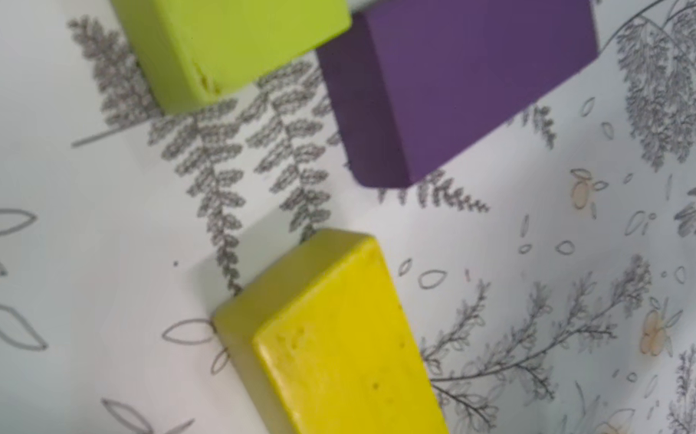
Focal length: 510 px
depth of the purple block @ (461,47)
10.0 centimeters.
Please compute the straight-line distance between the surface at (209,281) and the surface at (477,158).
7.1 centimeters.
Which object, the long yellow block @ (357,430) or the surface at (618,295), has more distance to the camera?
The surface at (618,295).
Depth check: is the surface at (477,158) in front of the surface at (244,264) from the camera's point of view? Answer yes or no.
No.
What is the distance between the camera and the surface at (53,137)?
6.7 centimeters.
